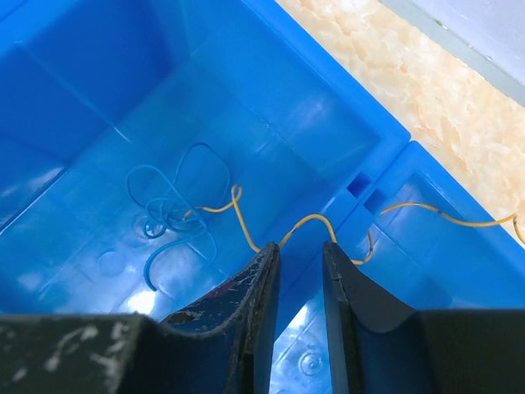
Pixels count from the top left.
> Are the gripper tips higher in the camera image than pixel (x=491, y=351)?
yes
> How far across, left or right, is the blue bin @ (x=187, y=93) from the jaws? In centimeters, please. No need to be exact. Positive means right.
-8
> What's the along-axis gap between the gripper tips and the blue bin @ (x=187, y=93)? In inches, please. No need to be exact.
6
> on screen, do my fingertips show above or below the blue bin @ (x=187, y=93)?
below
